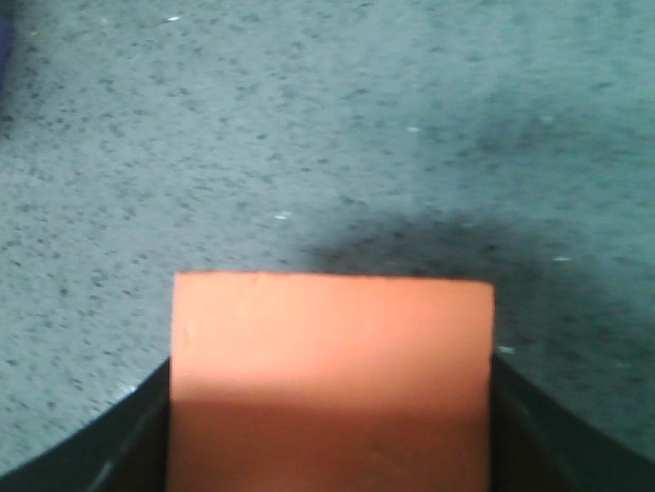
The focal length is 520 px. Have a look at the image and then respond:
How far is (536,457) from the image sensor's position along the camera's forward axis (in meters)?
0.074

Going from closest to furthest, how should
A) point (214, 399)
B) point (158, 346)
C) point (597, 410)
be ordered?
point (214, 399), point (597, 410), point (158, 346)

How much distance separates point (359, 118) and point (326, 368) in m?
0.125

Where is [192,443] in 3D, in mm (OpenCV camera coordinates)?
(-24, 35, 95)

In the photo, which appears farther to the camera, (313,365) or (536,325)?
(536,325)

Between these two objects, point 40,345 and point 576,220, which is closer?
point 576,220

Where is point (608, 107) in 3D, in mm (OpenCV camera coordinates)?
(101, -50, 187)

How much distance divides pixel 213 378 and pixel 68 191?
0.149 m

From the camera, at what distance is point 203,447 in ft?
0.312

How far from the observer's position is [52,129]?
0.707 feet

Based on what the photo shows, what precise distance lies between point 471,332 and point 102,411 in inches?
6.14

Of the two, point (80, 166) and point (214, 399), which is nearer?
point (214, 399)

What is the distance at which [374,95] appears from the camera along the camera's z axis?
20.0 cm

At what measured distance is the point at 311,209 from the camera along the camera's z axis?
0.646 feet

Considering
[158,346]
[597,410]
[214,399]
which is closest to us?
[214,399]

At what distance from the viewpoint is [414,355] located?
0.322ft

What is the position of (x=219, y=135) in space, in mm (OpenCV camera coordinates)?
(-43, -44, 206)

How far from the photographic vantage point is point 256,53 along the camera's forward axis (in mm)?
208

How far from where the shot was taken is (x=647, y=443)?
0.565 ft

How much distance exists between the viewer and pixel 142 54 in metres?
0.215

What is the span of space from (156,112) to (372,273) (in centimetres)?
10.9

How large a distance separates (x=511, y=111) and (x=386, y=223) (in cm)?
6.2

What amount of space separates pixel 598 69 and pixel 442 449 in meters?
0.159
